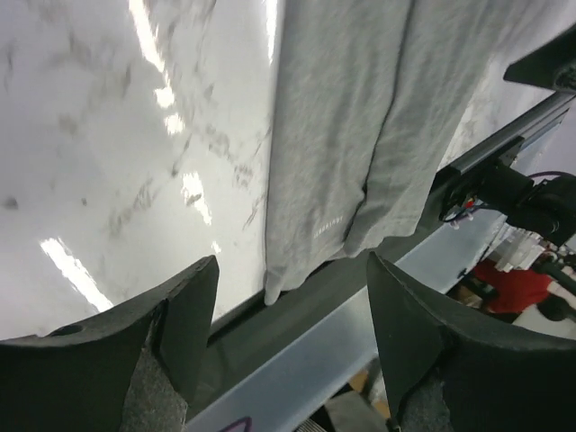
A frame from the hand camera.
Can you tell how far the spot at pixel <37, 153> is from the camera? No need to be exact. 14 cm
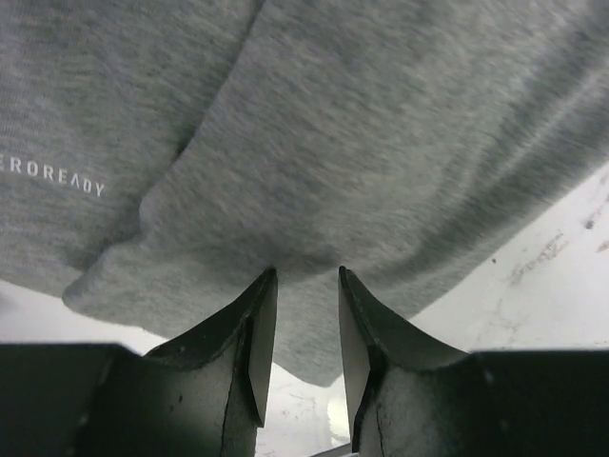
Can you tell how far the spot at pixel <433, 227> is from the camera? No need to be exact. 15 cm
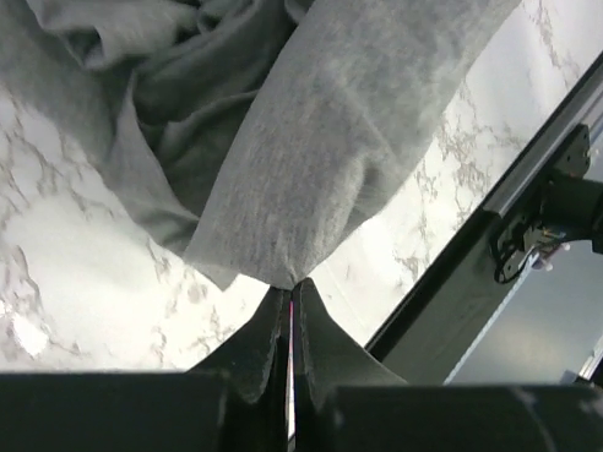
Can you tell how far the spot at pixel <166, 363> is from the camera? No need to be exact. 29 cm
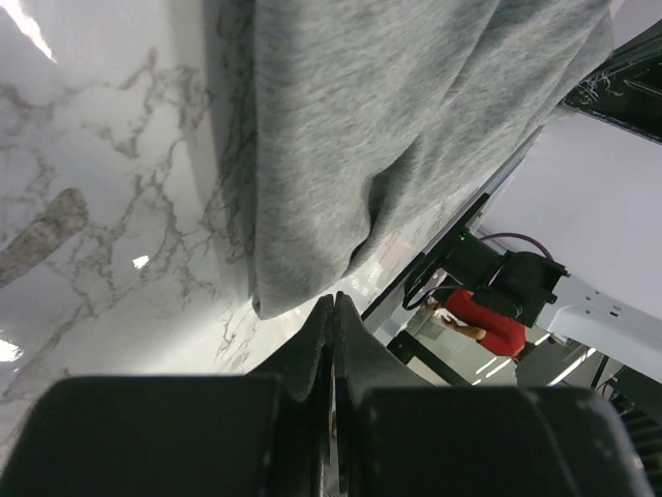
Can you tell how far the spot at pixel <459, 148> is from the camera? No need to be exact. 16 cm
